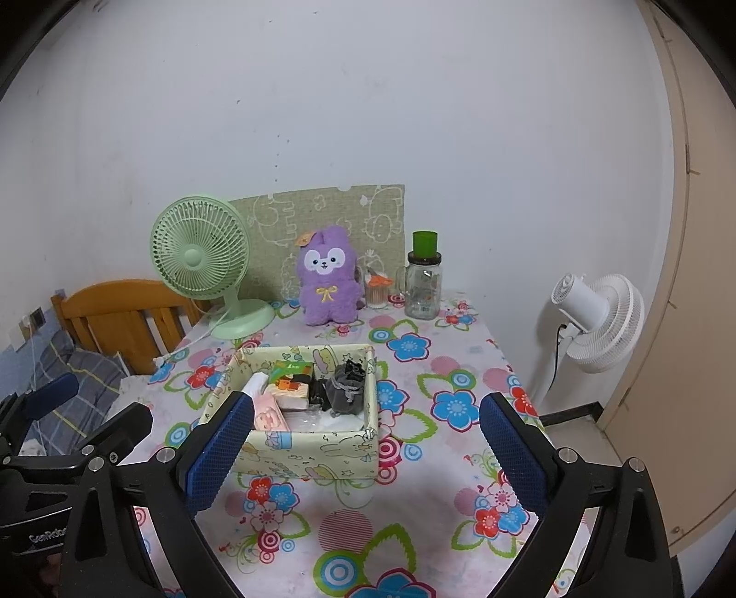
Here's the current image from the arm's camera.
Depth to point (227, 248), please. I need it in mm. Close to 468 millimeters.
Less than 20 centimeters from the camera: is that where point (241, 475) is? no
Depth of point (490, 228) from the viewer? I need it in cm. It's roughly 65.2 centimeters from the lens.
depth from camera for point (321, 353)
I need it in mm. It's about 382 millimeters away.
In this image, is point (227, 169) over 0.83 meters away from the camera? no
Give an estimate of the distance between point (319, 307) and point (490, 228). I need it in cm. Roughly 47.0 centimeters in a straight line.
